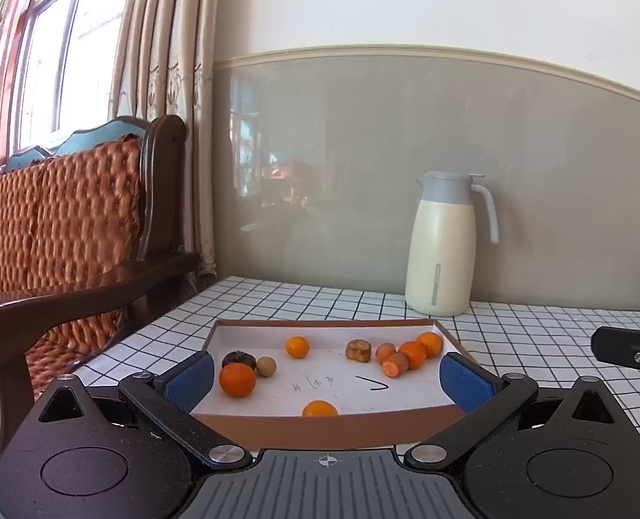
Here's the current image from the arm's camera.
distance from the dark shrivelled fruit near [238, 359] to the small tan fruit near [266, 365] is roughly 36 millimetres
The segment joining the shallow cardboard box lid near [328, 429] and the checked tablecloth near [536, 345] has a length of 424 millimetres.
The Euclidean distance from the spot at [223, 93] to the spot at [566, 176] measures 861 millimetres.
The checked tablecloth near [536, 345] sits 499 millimetres from the camera.
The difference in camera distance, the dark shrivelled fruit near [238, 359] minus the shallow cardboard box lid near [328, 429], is 123 millimetres.
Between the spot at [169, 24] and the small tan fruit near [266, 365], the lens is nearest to the small tan fruit near [266, 365].
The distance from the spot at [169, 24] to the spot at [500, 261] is 1037 millimetres.
